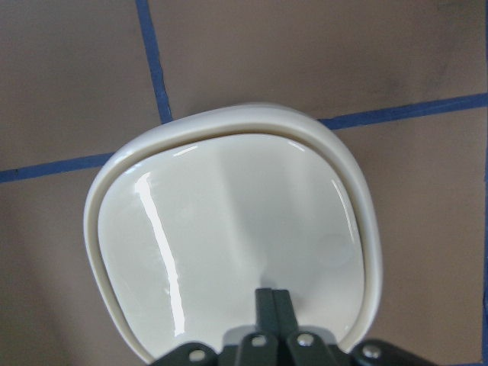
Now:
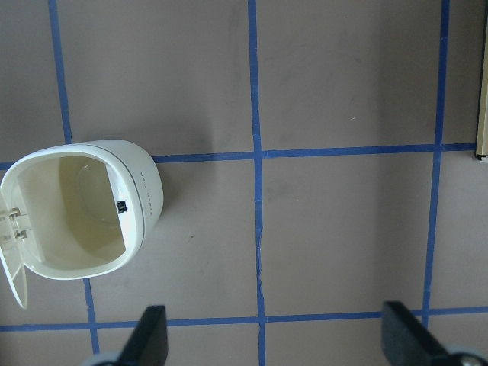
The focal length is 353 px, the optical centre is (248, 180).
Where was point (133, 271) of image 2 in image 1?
hidden
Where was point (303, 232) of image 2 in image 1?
out of view
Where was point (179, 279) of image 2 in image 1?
hidden
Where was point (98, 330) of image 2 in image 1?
out of view
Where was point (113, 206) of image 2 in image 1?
hidden
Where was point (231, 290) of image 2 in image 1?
[438, 326]
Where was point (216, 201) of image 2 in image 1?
[416, 187]
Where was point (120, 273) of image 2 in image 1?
hidden
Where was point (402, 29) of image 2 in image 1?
out of view
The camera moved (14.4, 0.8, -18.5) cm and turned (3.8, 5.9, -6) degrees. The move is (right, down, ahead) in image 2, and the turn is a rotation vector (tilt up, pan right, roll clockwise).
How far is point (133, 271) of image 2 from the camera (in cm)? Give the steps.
In image 1: hidden, so can't triangulate
Depth ≈ 49.1 cm
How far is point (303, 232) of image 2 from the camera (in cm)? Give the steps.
In image 1: out of view, so can't triangulate
Depth ≈ 48.1 cm
